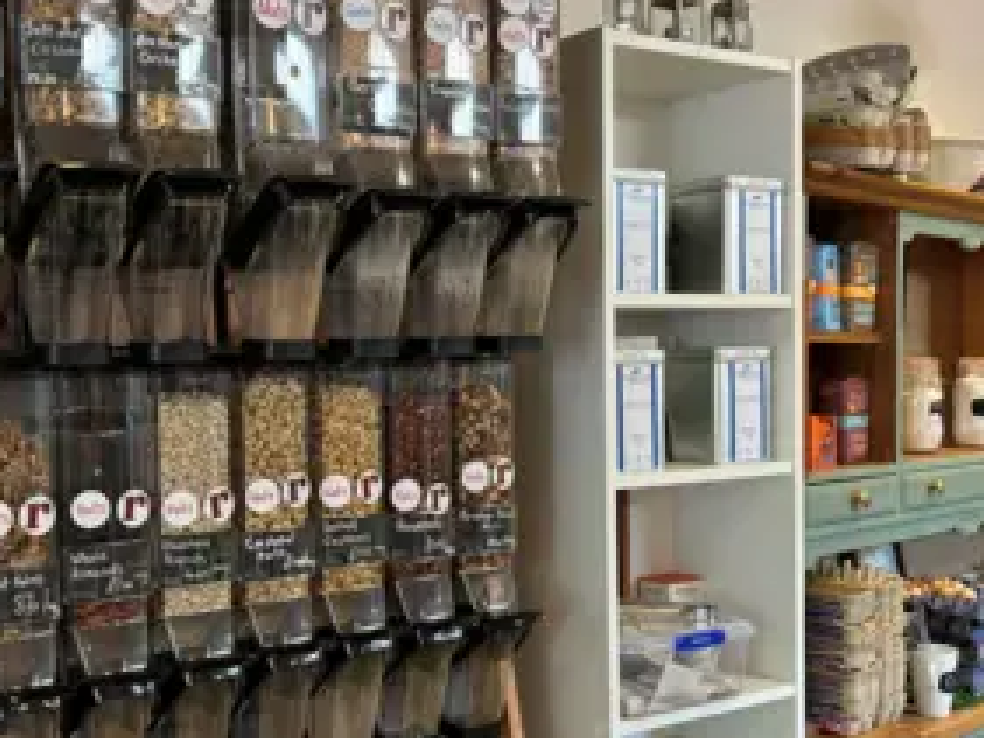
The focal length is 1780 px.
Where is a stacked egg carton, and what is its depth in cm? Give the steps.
Pixel: (856, 648)
Endpoints: (852, 564), (856, 732)
Apparent size = √((856 − 852)² + (732 − 564)²) = 168 px
Real size ≈ 35.7 cm
Depth = focal length × real size / apparent size = 1780 × 35.7 / 168 = 378.3 cm
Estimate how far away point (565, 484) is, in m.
3.040
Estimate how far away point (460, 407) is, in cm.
269.7
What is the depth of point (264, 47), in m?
2.462
